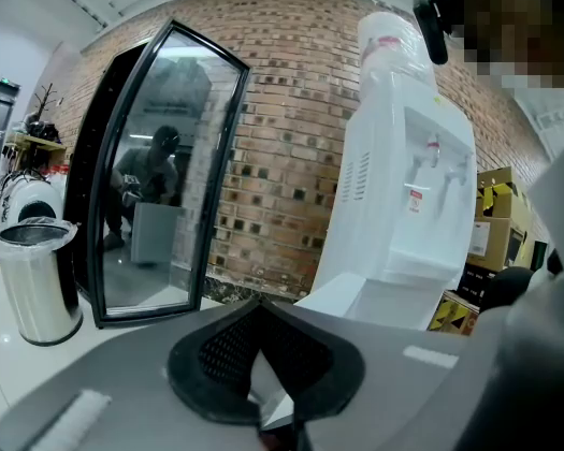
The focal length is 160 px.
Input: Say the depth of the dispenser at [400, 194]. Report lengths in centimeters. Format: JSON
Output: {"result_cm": 26.5}
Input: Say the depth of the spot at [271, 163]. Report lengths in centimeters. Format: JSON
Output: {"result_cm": 66.1}
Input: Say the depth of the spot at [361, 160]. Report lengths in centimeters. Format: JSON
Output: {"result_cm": 37.8}
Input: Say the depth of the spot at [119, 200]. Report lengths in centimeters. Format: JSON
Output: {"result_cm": 30.1}
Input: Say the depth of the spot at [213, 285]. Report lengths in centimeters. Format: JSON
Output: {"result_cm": 68.4}
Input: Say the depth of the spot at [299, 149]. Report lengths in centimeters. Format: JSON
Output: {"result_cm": 65.7}
